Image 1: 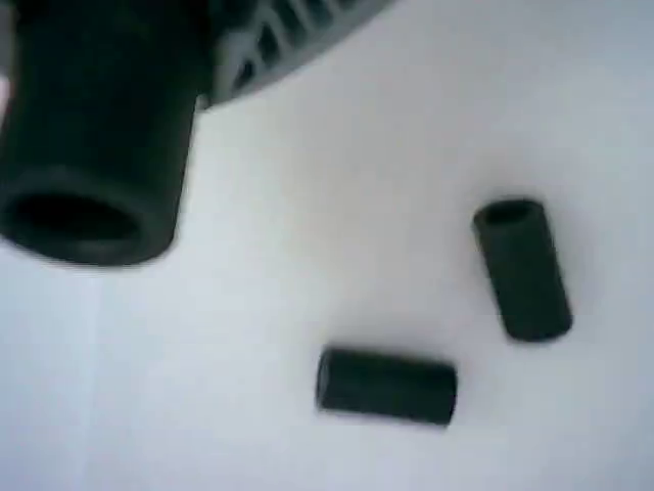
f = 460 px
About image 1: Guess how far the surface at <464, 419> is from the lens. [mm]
226
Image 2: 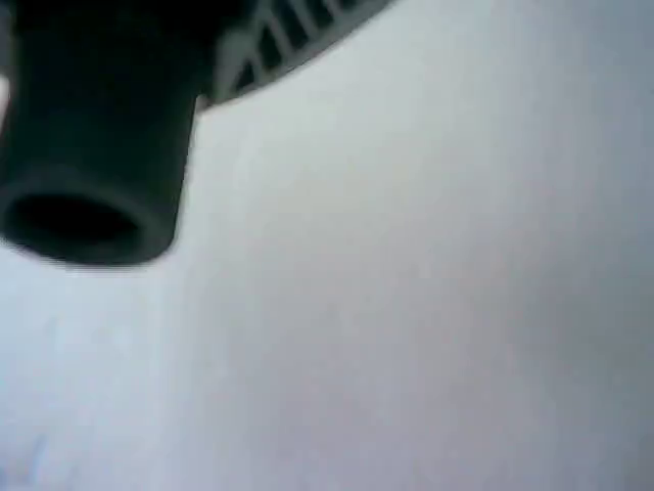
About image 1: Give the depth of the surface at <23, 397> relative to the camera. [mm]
226
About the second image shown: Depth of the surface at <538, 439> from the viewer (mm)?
214
